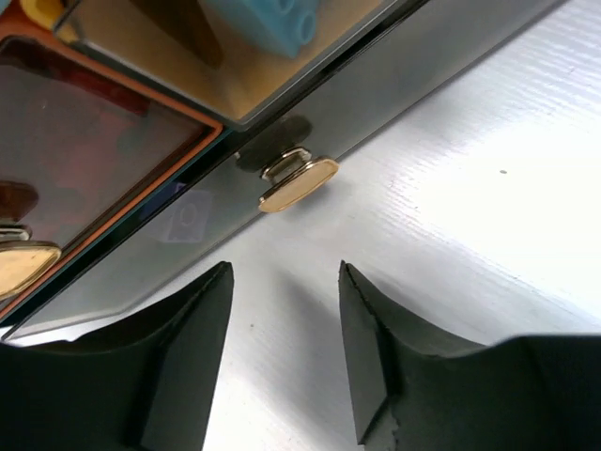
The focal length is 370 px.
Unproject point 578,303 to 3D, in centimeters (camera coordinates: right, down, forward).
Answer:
(12.3, 3.2, 16.1)

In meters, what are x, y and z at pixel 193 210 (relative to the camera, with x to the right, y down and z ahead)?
(-0.049, -0.009, 0.167)

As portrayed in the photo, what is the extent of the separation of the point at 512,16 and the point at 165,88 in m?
0.158

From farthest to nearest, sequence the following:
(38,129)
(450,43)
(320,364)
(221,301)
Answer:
(320,364) > (450,43) > (221,301) > (38,129)

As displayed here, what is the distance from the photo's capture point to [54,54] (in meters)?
0.073

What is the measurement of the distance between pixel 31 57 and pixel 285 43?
6.4cm

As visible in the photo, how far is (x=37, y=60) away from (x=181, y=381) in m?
0.075

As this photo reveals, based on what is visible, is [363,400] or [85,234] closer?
[363,400]

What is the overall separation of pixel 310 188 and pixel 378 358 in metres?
0.106

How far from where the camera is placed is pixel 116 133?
101 mm

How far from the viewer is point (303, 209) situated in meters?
0.210

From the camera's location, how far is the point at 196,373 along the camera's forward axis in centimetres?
9.9

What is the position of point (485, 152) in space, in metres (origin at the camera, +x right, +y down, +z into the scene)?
(0.089, -0.038, 0.176)

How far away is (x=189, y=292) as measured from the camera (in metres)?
0.109

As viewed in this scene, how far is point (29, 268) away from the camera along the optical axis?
0.122m

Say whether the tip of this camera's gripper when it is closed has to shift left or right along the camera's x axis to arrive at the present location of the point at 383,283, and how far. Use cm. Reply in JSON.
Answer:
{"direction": "right", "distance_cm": 5.0}

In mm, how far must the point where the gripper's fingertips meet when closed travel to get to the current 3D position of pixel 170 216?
56

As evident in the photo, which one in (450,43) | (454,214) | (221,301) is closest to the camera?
(221,301)

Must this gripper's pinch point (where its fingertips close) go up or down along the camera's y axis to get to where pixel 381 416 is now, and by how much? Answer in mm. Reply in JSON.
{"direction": "down", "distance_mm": 20}

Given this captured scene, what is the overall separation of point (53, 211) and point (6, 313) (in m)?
0.088

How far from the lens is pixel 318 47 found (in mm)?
115

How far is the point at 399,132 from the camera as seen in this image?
7.53 inches

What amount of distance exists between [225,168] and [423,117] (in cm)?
10.6

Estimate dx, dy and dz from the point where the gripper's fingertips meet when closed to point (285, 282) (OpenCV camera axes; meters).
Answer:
(-0.002, 0.013, 0.063)

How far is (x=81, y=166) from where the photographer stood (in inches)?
4.12

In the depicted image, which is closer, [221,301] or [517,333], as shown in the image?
[221,301]

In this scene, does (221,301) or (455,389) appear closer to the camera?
(455,389)
